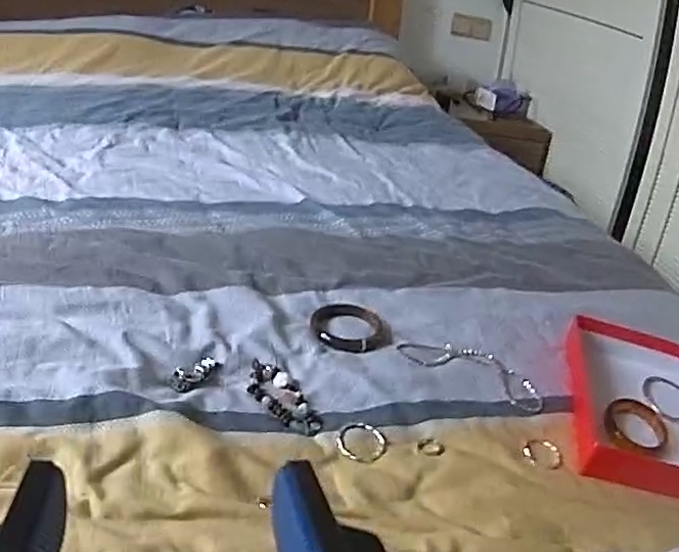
The spot at (x=445, y=56) and the spot at (x=79, y=20): which of them is farther from the lens?
The spot at (x=445, y=56), I'd say.

Depth-wise, how much farther is the spot at (x=490, y=27) than the spot at (x=198, y=341) (centimetres)? A rough figure will do.
That's about 169 cm.

How far is the spot at (x=457, y=63) located from the spot at (x=79, y=20) (centimetres)? A rough figure will do.
It comes to 140 cm.

I need to know which of the spot at (x=55, y=439) and the spot at (x=319, y=210) is farther from the camera.
Farther: the spot at (x=319, y=210)

Distance of the spot at (x=457, y=63) from the lens (centimetres)? A rough figure will do.
The camera is 230 cm from the spot at (x=457, y=63).

I'd like to know the distance between the spot at (x=198, y=341) and the spot at (x=445, y=56). [centimetres] A rough figure will do.
It's about 199 cm.

